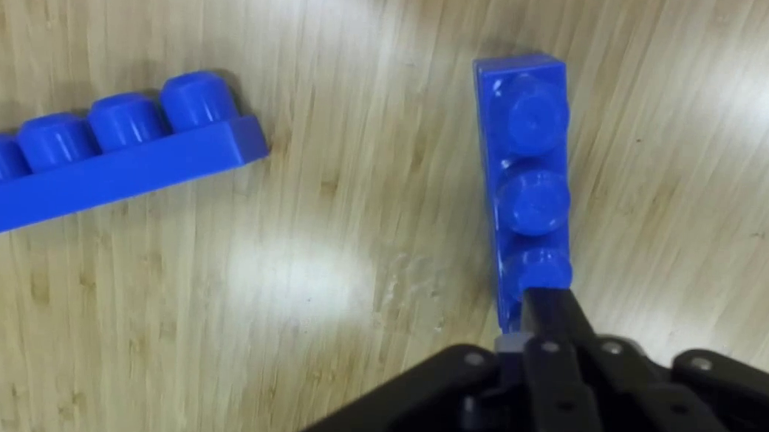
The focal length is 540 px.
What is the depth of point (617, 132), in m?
0.247
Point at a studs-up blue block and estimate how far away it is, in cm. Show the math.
Pixel: (78, 163)
Endpoints: (101, 100), (128, 197)
Size in the image = sqrt((128 - 101)^2 + (197 - 100)^2) = 101 px
True size: about 3.8 cm
Depth = focal length * true size / size in the image = 540 * 3.8 / 101 = 20.3 cm
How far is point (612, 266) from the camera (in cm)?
27.6
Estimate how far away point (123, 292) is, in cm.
27.2
